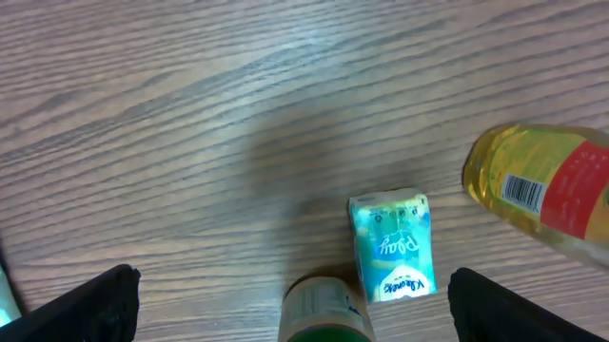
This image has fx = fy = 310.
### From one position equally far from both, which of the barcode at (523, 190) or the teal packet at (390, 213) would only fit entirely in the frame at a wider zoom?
the teal packet

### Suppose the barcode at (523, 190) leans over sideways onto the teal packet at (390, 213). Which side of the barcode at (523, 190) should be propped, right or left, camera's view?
left

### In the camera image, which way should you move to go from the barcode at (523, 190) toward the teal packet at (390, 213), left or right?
left

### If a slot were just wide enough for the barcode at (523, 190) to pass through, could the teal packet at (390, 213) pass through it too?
no

